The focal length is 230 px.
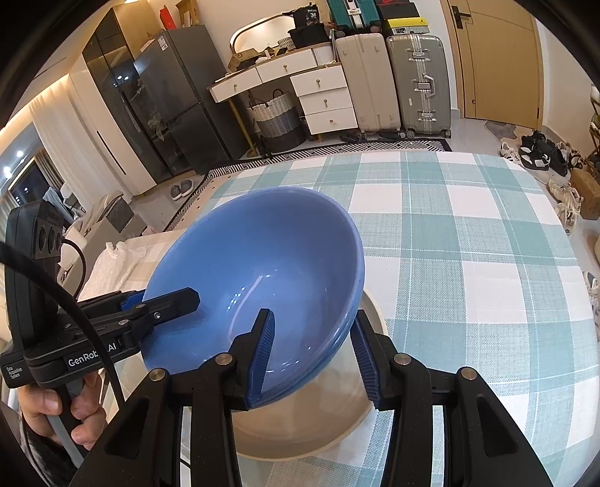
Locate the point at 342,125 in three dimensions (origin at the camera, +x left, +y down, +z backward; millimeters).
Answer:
(-253, -1032, -1543)

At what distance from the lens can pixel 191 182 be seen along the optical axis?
203.2 cm

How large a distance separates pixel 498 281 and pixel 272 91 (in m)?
2.06

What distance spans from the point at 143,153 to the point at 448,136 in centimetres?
327.8

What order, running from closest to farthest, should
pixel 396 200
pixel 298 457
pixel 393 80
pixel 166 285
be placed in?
pixel 298 457 → pixel 166 285 → pixel 396 200 → pixel 393 80

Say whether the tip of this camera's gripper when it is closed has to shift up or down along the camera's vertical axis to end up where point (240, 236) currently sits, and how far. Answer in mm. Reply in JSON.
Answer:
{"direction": "up", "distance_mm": 57}

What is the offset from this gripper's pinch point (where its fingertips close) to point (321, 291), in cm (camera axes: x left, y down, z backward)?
(-0.8, -1.4, -3.7)

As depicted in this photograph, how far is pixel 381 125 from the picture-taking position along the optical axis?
1445 millimetres

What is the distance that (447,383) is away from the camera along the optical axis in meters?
0.06

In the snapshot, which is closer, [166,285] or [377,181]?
[166,285]

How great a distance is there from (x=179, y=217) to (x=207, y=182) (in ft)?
1.52

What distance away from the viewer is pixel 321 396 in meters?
0.19

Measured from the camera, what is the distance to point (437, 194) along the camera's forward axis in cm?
32.1

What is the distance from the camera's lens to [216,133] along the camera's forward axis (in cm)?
173.2

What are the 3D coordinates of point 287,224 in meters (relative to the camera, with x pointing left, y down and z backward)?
(0.019, -0.029, -0.188)

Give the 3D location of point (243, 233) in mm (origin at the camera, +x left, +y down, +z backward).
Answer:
(59, -24, -197)

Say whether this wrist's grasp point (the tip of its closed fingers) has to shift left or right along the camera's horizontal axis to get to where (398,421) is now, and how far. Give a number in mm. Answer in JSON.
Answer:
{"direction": "right", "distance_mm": 24}

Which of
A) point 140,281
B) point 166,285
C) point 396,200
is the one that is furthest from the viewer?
point 140,281

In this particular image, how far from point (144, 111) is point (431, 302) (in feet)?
9.69

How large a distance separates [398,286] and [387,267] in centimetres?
3.0

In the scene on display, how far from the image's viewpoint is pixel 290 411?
0.613ft

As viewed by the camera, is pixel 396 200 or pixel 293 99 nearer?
pixel 396 200

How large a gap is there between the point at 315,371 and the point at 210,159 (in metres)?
2.40

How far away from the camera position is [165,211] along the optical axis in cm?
190.8

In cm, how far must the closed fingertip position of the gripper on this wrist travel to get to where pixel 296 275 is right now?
6.3

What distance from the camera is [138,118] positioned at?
1.71 m

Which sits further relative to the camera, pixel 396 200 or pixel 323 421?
pixel 396 200
